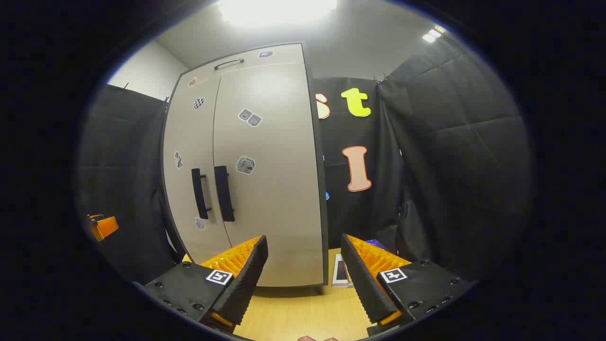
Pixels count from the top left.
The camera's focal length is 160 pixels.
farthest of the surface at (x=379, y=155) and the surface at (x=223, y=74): The surface at (x=379, y=155)
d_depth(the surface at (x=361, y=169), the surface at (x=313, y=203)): 67.9 cm
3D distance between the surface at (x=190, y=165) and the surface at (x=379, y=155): 104.7 cm
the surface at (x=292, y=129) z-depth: 34.7 cm
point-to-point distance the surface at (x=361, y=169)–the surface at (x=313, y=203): 79.2 cm
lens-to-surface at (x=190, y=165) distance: 35.0 cm
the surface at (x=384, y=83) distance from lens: 67.7 cm
